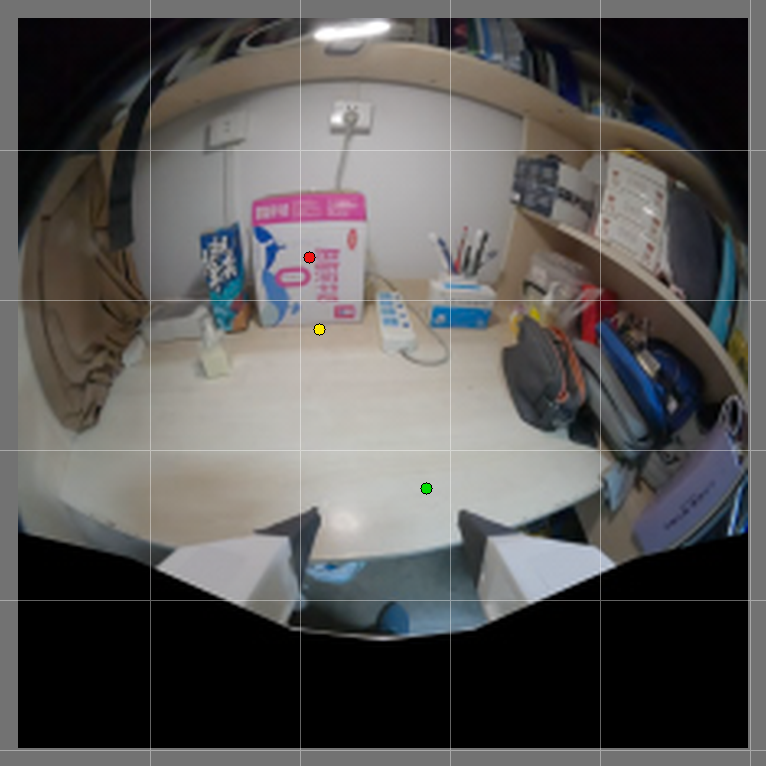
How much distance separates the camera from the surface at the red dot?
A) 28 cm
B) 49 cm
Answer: B
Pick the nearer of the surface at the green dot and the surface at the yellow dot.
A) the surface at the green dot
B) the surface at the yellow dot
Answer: A
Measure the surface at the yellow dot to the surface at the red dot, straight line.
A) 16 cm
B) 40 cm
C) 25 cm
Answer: A
